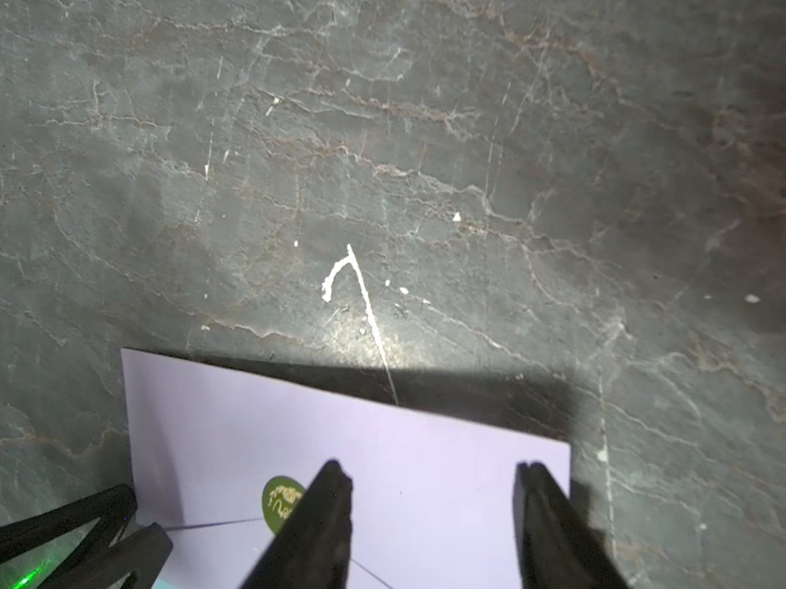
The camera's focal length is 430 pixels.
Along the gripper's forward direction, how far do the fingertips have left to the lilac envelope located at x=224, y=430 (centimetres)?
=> 7.8cm
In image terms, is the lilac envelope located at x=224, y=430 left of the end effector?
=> Yep
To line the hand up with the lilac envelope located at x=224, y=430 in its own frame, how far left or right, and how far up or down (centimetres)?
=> 10.0cm left and 7.7cm down
